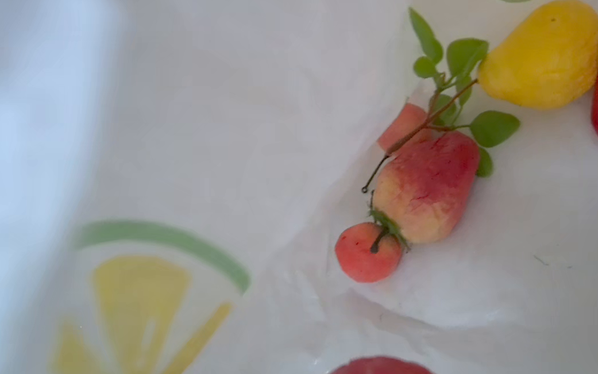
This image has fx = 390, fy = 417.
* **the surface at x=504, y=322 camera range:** 19.2 cm.
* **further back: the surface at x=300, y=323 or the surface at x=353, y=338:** The surface at x=300, y=323.
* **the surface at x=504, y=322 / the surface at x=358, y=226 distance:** 11.4 cm.
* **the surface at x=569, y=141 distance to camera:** 20.8 cm.
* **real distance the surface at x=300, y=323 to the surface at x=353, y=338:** 5.7 cm.
